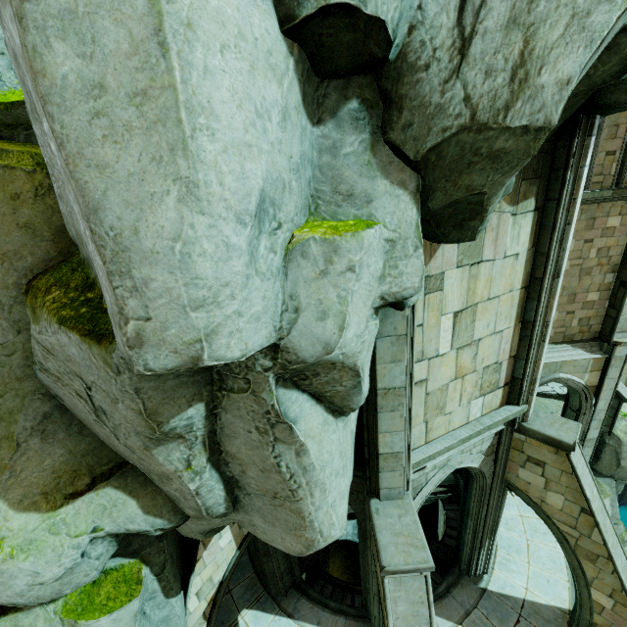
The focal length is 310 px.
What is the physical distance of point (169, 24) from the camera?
5.81ft

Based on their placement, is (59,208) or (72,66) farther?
(59,208)

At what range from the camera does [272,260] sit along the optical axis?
8.55 ft

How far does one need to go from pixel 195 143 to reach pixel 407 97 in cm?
183

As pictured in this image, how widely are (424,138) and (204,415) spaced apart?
3593 mm

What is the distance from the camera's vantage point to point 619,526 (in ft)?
43.1

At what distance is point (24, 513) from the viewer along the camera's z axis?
13.3ft

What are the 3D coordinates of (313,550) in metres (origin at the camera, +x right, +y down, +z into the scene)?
(0.01, 3.27, 4.33)

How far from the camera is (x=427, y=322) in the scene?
18.2 ft

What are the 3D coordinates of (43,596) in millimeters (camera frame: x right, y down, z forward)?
(-3679, 3853, 4273)

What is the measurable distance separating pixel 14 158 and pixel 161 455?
463cm

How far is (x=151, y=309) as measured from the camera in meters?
2.20

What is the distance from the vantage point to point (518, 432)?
305 inches

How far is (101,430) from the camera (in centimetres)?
409

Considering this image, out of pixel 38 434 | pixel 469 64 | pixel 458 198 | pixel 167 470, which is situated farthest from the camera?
pixel 38 434

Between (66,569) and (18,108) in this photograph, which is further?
(18,108)

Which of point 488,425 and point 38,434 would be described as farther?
point 488,425

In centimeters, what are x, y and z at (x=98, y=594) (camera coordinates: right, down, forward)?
(-359, 469, 524)

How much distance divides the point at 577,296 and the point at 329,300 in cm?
1192

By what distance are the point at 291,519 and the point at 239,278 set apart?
359 centimetres

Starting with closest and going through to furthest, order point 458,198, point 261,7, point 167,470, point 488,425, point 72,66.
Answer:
point 72,66
point 261,7
point 458,198
point 167,470
point 488,425

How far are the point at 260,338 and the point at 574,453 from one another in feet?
28.1

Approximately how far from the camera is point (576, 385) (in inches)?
458
